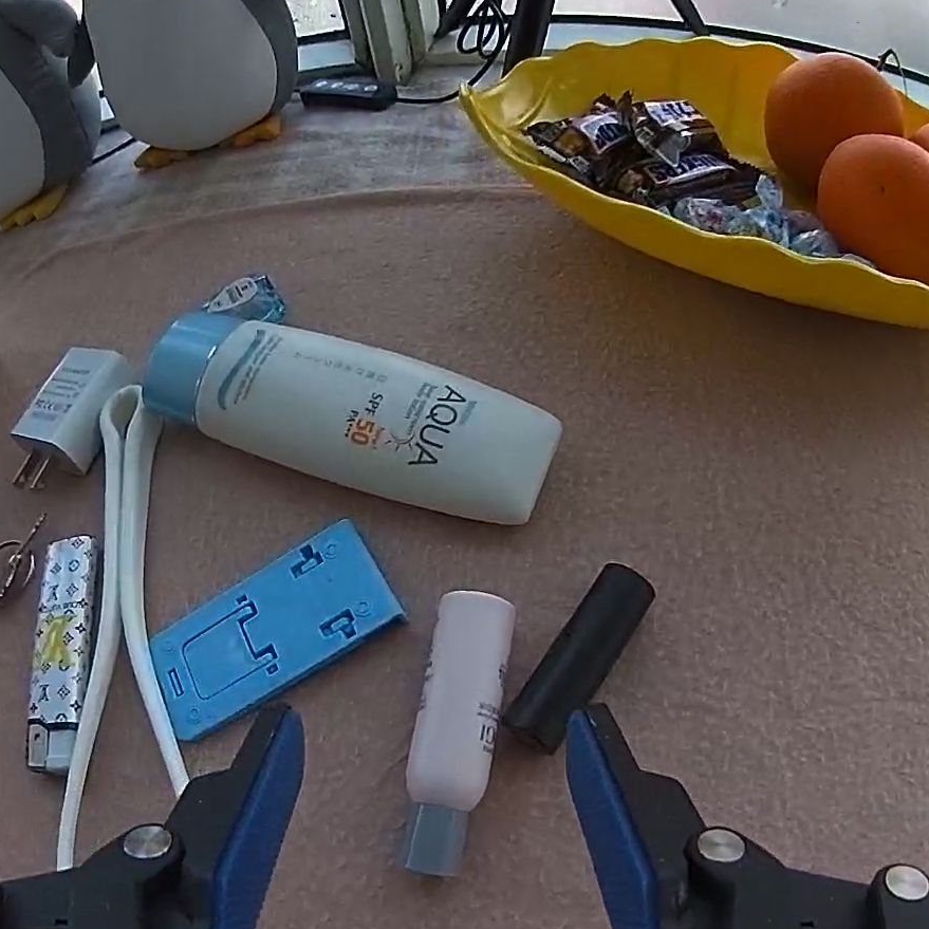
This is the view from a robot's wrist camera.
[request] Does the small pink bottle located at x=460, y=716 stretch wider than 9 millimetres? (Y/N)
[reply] Y
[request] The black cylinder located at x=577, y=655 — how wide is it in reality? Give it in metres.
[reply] approximately 0.017 metres
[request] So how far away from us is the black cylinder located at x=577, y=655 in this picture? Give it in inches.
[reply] approximately 6.3 inches
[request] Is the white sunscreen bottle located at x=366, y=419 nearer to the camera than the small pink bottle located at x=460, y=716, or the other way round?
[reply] the small pink bottle
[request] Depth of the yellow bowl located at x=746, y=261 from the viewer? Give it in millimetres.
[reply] approximately 171 millimetres
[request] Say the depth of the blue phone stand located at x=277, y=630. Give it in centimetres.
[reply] approximately 18.2 centimetres
